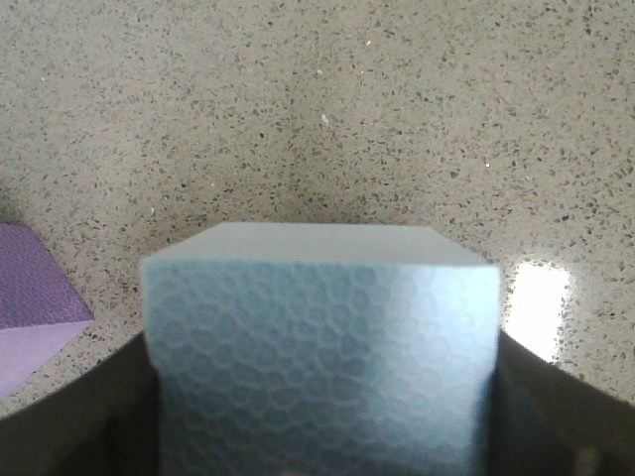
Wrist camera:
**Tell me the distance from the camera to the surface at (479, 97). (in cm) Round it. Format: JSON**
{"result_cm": 23}

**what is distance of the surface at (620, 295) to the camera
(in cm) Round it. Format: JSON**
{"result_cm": 21}

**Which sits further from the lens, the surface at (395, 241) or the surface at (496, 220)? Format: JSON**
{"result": "surface at (496, 220)"}

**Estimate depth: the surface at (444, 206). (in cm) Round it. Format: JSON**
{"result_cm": 22}

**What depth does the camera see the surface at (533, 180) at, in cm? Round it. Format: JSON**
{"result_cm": 22}

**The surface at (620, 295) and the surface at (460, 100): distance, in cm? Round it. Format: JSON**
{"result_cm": 11}

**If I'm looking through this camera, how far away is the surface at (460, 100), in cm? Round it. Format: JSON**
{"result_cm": 23}

